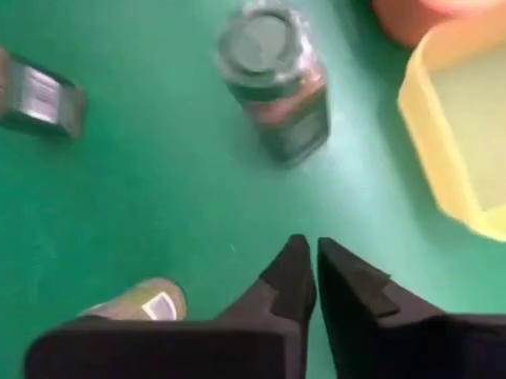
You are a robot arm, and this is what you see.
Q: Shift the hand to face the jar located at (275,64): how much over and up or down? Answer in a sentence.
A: In the wrist camera view, aligning the jaws with the jar located at (275,64) takes a move of 1 cm left and 5 cm up.
